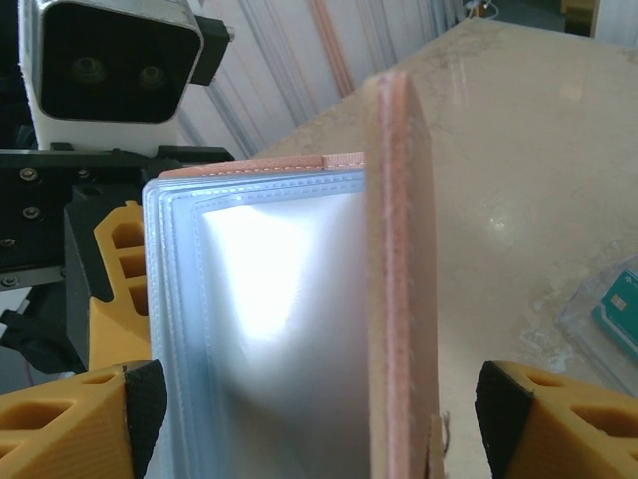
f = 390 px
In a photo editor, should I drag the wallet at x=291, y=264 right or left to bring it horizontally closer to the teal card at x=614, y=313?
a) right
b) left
a)
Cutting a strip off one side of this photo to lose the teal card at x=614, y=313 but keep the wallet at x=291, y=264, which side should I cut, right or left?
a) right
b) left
a)
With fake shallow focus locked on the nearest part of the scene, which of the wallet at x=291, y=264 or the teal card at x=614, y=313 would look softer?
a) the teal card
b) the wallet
a)
